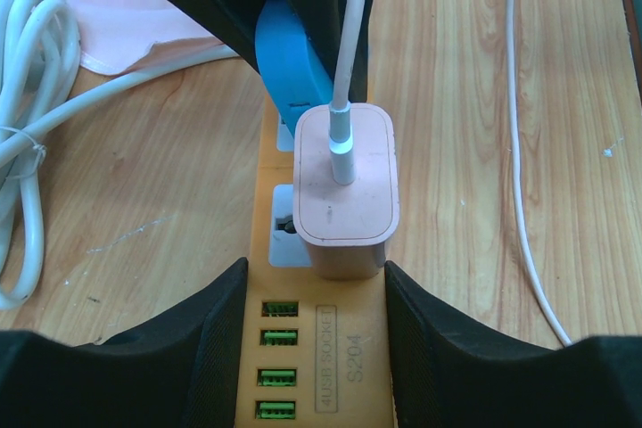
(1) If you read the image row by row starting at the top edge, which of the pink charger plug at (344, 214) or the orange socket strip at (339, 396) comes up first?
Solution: the pink charger plug
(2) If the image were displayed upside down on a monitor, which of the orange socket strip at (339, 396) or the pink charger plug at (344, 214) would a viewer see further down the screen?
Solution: the pink charger plug
